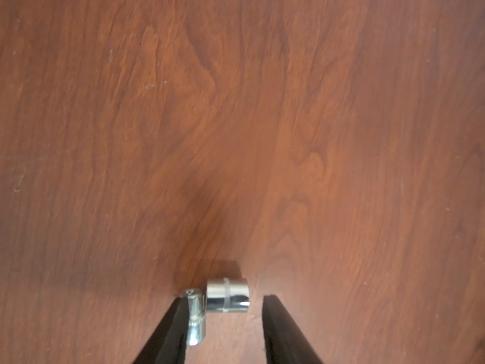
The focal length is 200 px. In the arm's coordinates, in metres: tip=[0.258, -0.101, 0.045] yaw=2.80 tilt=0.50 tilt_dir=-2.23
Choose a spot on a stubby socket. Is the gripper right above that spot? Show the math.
Stubby socket: pixel (227, 295)
Going straight down, the gripper lands at: (222, 281)
Error right in the picture ≈ 0.003 m
Error up in the picture ≈ -0.006 m
Picture right, in the arm's axes = (cos(yaw), sin(yaw)) = (cos(2.80), sin(2.80)) = (-0.942, 0.335)
Picture up, in the arm's axes = (-sin(yaw), cos(yaw)) = (-0.335, -0.942)
Move = error right · picture right + error up · picture up = 0.003 · (-0.942, 0.335) + (-0.006) · (-0.335, -0.942) = (-0.001, 0.007) m
Goal = tip + move = (0.258, -0.101) + (-0.001, 0.007) = (0.257, -0.094) m
Length of the move = √((-0.001)² + 0.007²) = 0.007 m
Lined up (within 0.02 m)? 0.007 < 0.02, so yes
